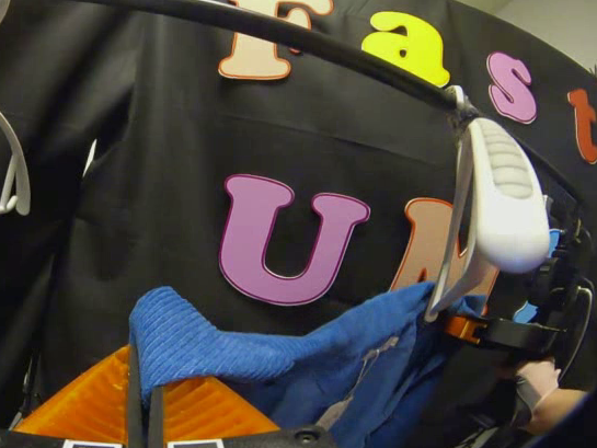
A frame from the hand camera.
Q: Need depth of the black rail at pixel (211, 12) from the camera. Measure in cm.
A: The depth is 16.0 cm.
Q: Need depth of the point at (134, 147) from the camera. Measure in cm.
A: The depth is 75.2 cm.
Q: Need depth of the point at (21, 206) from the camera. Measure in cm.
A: The depth is 26.0 cm.
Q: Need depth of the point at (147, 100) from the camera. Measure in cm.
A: The depth is 75.8 cm.
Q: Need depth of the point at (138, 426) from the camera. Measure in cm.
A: The depth is 7.7 cm.
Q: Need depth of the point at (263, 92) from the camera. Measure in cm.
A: The depth is 76.7 cm.
